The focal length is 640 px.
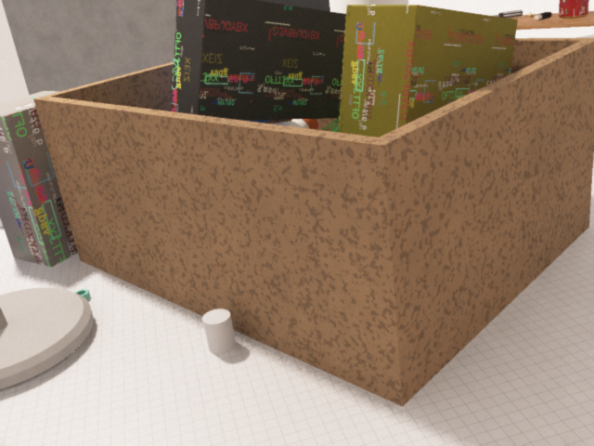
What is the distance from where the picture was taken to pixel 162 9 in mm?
2661

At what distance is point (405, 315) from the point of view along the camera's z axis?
383 millimetres

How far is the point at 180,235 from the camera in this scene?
509 millimetres

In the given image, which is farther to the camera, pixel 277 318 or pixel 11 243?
pixel 11 243

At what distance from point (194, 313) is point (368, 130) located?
0.211 meters

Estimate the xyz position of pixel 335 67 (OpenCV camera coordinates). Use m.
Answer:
(0.035, -0.142, 0.588)

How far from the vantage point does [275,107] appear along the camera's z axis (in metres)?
0.550

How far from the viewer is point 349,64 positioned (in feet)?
1.521

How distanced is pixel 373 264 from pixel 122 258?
0.997 ft

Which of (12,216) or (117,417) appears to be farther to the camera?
(12,216)

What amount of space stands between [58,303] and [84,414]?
142mm

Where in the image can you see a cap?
(219,331)

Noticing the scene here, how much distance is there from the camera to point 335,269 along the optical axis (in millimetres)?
396

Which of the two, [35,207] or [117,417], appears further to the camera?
[35,207]

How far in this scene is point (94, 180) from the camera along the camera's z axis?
0.576 metres

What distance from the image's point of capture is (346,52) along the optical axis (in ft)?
1.520

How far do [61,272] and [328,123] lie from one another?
0.337 m

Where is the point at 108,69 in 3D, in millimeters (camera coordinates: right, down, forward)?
(-790, -642, 2690)
